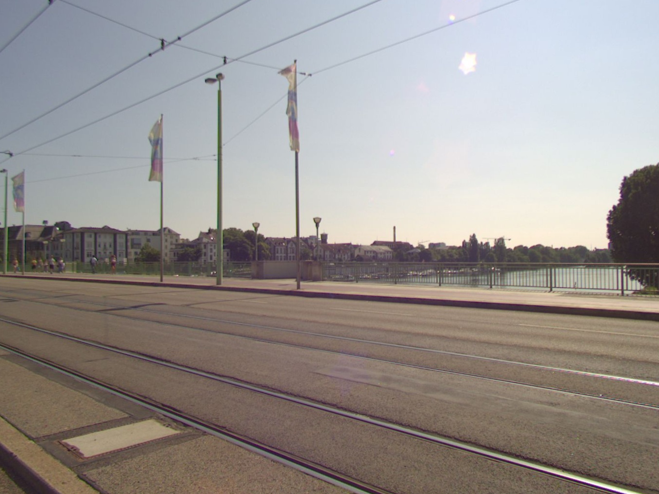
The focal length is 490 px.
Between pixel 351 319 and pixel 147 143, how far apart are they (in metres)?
21.7

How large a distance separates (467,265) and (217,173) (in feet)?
44.2

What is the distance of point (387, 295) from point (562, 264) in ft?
22.2

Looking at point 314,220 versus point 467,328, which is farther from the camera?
point 314,220

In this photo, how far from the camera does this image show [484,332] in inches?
379

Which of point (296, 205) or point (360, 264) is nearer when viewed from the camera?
point (296, 205)

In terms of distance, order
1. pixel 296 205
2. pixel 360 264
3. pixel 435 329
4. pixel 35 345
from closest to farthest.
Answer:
pixel 35 345
pixel 435 329
pixel 296 205
pixel 360 264

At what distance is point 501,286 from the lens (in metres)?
19.9

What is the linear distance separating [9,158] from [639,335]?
2127 cm

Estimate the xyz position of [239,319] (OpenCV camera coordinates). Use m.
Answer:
(-2.05, 1.61, 11.19)

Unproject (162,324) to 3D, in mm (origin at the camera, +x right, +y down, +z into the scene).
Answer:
(-3665, 1651, 10841)

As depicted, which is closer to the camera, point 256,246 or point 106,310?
point 106,310

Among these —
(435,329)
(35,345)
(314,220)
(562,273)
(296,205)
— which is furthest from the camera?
(314,220)

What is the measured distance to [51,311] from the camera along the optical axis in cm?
1362

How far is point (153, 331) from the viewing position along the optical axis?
9.67 meters

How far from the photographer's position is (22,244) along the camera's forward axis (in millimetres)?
47565

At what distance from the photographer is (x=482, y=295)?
688 inches

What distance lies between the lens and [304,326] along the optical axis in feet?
32.2

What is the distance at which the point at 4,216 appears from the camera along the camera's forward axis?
5187 cm

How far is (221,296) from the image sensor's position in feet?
69.5

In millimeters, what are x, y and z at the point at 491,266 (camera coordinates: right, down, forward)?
(6804, 812, 20157)

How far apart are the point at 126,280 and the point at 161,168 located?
10.4 m

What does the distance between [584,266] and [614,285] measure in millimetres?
1196
